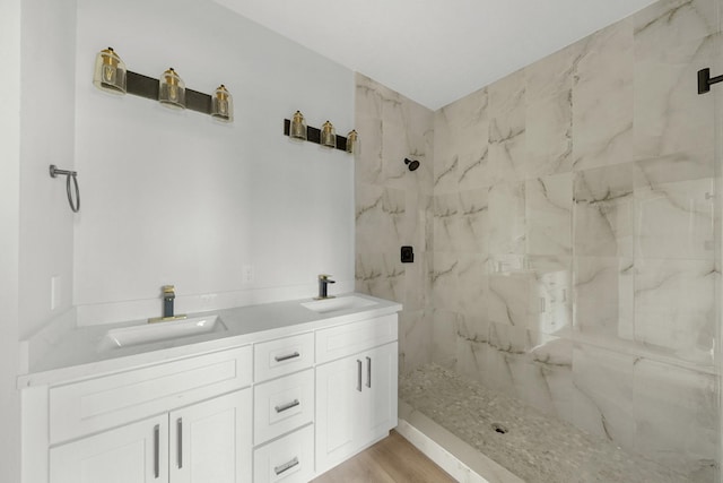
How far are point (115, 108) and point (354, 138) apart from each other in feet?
4.59

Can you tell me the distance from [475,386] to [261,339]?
6.67 ft

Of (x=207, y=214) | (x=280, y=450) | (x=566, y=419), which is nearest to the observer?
(x=280, y=450)

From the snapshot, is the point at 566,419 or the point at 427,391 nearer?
the point at 566,419

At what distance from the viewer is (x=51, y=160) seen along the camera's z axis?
3.35 ft

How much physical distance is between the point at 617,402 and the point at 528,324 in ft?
2.02

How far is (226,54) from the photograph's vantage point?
164 centimetres

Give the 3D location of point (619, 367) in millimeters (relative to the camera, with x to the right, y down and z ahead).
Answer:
(1564, 760, 1643)

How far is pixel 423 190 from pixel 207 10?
6.81 feet

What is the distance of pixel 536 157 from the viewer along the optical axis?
80.2 inches

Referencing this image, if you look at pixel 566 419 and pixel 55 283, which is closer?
pixel 55 283

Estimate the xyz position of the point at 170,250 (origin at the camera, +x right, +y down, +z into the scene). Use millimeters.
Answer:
(-1023, 48, 1448)

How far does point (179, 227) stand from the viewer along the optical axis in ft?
4.84

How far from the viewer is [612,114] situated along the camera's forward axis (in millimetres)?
1678

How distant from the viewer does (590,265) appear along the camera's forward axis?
1.76 metres

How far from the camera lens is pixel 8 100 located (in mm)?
801

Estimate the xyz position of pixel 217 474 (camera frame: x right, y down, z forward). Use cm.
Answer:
(-60, 97, 113)

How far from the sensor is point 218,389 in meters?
1.13

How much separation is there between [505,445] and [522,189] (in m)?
1.77

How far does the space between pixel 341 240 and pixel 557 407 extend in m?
1.96

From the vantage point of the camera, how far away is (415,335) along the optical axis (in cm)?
265

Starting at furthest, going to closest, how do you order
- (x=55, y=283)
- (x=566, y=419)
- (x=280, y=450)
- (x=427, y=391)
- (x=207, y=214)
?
(x=427, y=391)
(x=566, y=419)
(x=207, y=214)
(x=280, y=450)
(x=55, y=283)

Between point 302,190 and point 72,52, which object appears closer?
point 72,52
